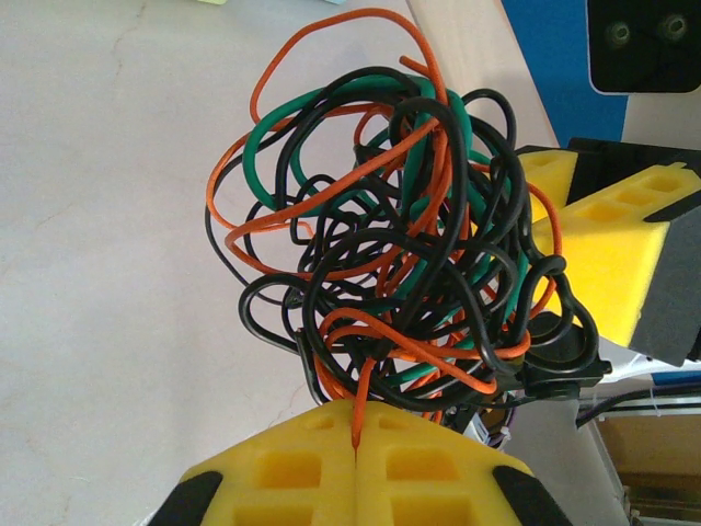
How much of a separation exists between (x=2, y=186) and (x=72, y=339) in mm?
90

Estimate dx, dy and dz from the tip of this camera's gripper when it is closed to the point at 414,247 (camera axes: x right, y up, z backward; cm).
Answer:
(1.3, 3.8, -0.3)

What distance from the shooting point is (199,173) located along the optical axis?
0.325 metres

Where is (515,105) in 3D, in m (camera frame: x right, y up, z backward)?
(0.267, 0.255, -0.697)

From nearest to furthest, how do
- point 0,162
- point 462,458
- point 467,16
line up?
point 462,458 < point 0,162 < point 467,16

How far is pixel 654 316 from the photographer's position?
0.115m

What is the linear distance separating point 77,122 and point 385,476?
297mm

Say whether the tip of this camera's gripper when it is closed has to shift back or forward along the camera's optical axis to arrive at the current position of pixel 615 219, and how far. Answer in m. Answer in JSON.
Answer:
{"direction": "forward", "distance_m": 0.020}

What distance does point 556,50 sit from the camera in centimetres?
64.2

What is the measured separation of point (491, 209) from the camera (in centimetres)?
10.2

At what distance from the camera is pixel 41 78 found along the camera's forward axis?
26.0 centimetres

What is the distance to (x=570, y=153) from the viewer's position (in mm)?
161

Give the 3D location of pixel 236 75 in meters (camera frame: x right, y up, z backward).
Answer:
(-0.102, 0.166, -0.380)

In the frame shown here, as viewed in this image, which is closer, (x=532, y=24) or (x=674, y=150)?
(x=674, y=150)

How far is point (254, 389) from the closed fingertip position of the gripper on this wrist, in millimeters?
232

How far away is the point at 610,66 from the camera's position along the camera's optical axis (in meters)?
0.163

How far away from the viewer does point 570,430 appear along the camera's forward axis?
71.1 cm

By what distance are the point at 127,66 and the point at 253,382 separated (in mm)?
243

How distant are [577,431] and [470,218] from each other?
2.570 ft

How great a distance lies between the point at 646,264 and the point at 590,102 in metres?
0.650

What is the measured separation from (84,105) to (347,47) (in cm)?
35.0

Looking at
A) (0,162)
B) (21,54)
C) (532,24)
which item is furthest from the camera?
(532,24)

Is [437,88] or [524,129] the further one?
[524,129]

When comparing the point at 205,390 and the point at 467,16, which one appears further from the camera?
the point at 467,16

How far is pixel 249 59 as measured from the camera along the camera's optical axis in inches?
15.66

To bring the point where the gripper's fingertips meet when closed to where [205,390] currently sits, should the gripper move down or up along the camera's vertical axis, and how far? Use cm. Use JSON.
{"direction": "down", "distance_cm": 4.9}

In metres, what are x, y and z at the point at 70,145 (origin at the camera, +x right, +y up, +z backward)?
(-0.172, 0.072, -0.262)
